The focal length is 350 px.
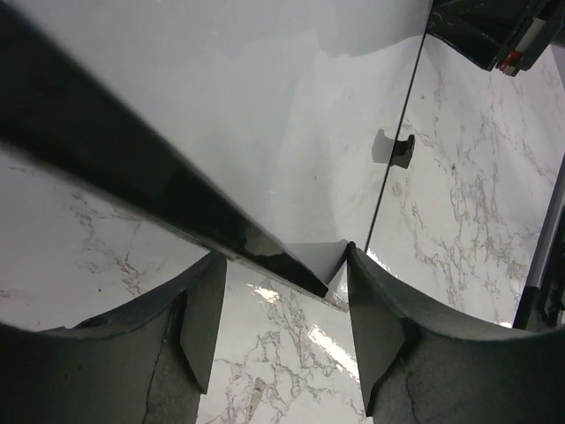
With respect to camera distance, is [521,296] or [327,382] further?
[521,296]

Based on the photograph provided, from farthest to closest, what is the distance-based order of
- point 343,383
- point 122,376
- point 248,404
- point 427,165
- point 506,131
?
point 506,131 → point 427,165 → point 343,383 → point 248,404 → point 122,376

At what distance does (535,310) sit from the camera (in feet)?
1.54

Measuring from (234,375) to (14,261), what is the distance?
12.7 cm

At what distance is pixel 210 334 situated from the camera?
4.80 inches

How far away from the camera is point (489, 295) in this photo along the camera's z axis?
1.296 feet

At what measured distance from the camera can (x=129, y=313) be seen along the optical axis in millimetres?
80

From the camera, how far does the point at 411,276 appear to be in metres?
0.31

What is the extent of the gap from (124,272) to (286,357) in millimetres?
117

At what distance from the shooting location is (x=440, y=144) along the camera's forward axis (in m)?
0.34

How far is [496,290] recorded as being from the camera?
406mm

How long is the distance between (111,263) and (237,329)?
81 mm

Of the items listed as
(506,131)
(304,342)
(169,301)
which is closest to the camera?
(169,301)

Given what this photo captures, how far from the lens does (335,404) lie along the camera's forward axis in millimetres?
250

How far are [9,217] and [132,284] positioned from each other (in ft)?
0.19

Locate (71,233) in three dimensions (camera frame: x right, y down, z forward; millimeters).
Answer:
(-98, 9, 156)

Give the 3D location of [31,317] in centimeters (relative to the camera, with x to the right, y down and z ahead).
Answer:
(-10.9, 4.4, 14.6)

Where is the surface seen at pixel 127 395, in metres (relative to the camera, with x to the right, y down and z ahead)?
(-0.030, 0.034, 0.064)

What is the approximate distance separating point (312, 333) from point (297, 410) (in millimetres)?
51

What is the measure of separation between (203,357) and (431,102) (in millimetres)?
312

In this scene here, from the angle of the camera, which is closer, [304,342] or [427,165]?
[304,342]

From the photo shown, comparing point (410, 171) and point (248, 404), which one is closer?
point (248, 404)

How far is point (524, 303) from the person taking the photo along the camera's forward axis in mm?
459
